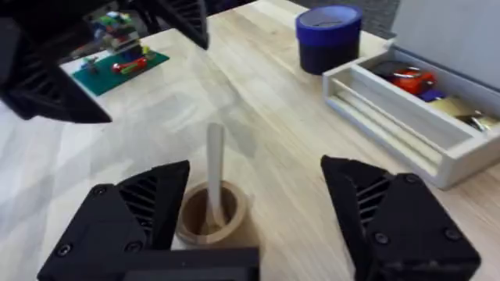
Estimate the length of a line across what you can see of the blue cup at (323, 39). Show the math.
True size ≈ 8.7 cm
Edge pixels: (298, 43), (360, 35)
Size in the image = √((360 − 298)² + (43 − 35)²) = 63 px
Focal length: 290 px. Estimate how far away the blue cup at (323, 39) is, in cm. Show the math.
Depth = focal length × true size / size in the image = 290 × 8.7 / 63 = 40.0 cm
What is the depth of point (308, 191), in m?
0.281
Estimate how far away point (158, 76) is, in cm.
54.2
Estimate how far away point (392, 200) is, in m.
0.128
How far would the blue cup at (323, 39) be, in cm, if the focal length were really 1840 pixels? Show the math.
Depth = focal length × true size / size in the image = 1840 × 8.7 / 63 = 254.1 cm
